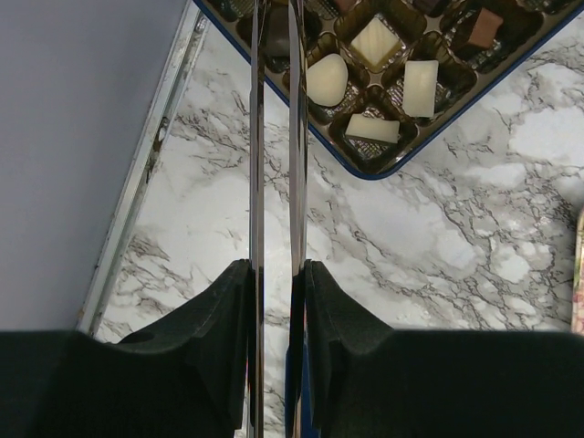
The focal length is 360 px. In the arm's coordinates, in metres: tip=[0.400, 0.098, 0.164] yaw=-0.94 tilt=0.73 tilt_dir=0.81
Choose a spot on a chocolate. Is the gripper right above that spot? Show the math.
Chocolate: at (475, 36)
Spot straight below the gripper: (313, 219)
Offset right in the image ≈ 0.100 m
Offset up in the image ≈ 0.119 m
Image right, in the arm's axes = (cos(yaw), sin(yaw)) = (cos(-0.94), sin(-0.94)) = (0.590, -0.808)
Image up, in the arm's axes = (-sin(yaw), cos(yaw)) = (0.808, 0.590)
Move = offset right × image right + offset up × image up = 0.100 × (0.590, -0.808) + 0.119 × (0.808, 0.590) = (0.155, -0.011) m
New position = tip + move = (0.400, 0.098) + (0.155, -0.011) = (0.555, 0.087) m
Length of the move = √(0.155² + (-0.011)²) = 0.155 m
Lined up (within 0.02 m)? 0.155 ≥ 0.02, so no
